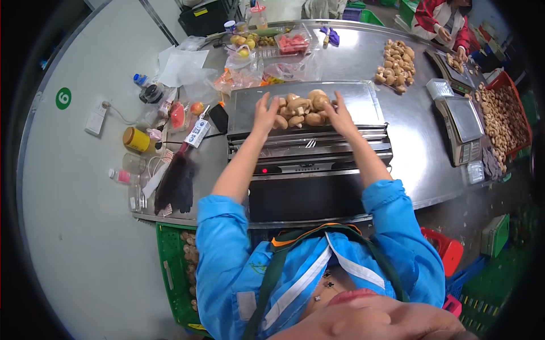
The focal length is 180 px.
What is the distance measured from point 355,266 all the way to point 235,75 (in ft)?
2.635

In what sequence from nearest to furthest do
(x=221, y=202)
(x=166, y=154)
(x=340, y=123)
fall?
(x=221, y=202) → (x=340, y=123) → (x=166, y=154)

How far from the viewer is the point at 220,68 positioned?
2.716 feet

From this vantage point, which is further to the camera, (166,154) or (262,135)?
(166,154)

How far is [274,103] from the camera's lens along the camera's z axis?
1.310 ft

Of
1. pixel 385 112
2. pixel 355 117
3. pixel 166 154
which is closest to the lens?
pixel 355 117

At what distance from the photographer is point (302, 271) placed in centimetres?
20.7

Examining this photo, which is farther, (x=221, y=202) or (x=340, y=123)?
(x=340, y=123)

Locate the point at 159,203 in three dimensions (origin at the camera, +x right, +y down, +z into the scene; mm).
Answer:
(-496, 161, 591)

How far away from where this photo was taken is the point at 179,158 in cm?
61.0

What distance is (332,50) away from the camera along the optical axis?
752 mm

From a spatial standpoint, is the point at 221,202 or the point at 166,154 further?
the point at 166,154

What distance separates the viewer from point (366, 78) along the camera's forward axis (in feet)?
2.255

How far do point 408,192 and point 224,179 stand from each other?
2.030ft

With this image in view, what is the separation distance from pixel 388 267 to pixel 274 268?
0.173 metres

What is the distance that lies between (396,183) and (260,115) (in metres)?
0.357

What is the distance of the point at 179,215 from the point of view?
2.139 ft

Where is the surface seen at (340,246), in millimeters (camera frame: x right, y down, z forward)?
(104, 136, 256)

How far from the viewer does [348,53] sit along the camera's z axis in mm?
748

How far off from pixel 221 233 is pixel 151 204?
67.5cm

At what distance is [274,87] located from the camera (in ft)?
1.750

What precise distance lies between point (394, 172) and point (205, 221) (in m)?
0.624

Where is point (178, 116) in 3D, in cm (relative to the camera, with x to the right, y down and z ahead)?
(-46.6, -22.6, 69.7)
